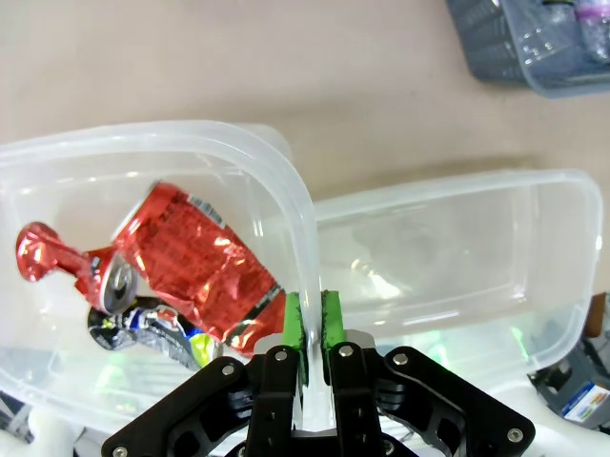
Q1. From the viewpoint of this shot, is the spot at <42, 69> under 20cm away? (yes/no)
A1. No

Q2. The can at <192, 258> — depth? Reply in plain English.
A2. Maybe 19.7cm.

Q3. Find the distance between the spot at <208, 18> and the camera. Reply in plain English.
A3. Looks like 28.2cm.

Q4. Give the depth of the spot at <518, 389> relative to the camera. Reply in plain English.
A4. Roughly 37.3cm from the viewpoint.

